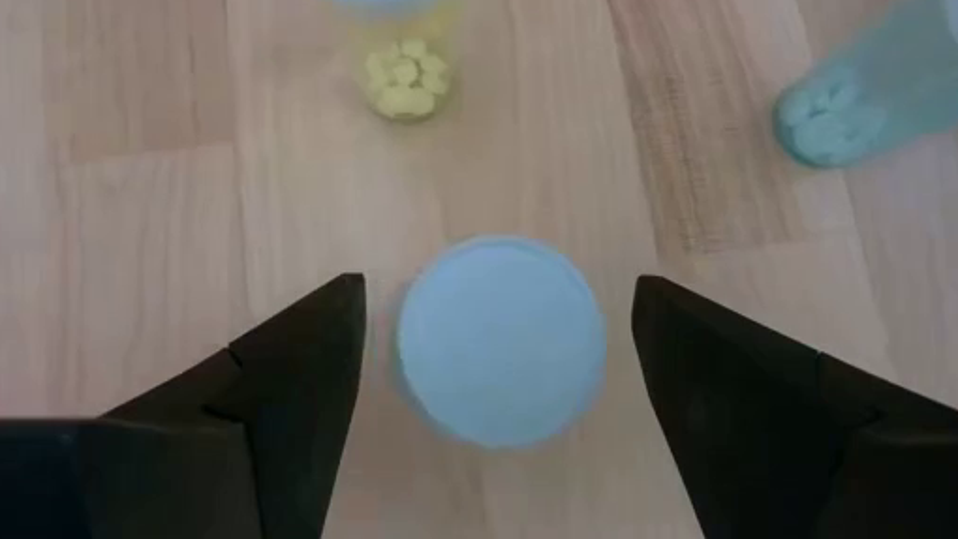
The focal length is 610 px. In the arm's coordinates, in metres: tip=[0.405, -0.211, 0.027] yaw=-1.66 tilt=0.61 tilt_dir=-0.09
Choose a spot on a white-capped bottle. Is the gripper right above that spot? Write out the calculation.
White-capped bottle: pixel (498, 331)
Spot straight below the gripper: (499, 313)
Error right in the picture: about -0.003 m
Error up in the picture: about -0.004 m
Picture right, in the arm's axes = (cos(yaw), sin(yaw)) = (cos(-1.66), sin(-1.66)) = (-0.089, -0.996)
Picture up, in the arm's axes = (-sin(yaw), cos(yaw)) = (0.996, -0.089)
Move = error right * picture right + error up * picture up = -0.003 * (-0.089, -0.996) + (-0.004) * (0.996, -0.089) = (-0.004, 0.003) m
Target = tip + move = (0.405, -0.211) + (-0.004, 0.003) = (0.401, -0.208) m
Length of the move = sqrt((-0.004)^2 + 0.003^2) = 0.005 m
Lined up (within 0.02 m)? 0.005 < 0.02, so yes
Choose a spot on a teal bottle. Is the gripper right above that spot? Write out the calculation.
Teal bottle: pixel (898, 70)
Spot straight below the gripper: (499, 313)
Error right in the picture: about 0.071 m
Error up in the picture: about 0.041 m
Picture right, in the arm's axes = (cos(yaw), sin(yaw)) = (cos(-1.66), sin(-1.66)) = (-0.089, -0.996)
Picture up, in the arm's axes = (-sin(yaw), cos(yaw)) = (0.996, -0.089)
Move = error right * picture right + error up * picture up = 0.071 * (-0.089, -0.996) + 0.041 * (0.996, -0.089) = (0.035, -0.074) m
Target = tip + move = (0.405, -0.211) + (0.035, -0.074) = (0.440, -0.285) m
Length of the move = sqrt(0.035^2 + (-0.074)^2) = 0.082 m
Lined up (within 0.02 m)? 0.082 >= 0.02, so no
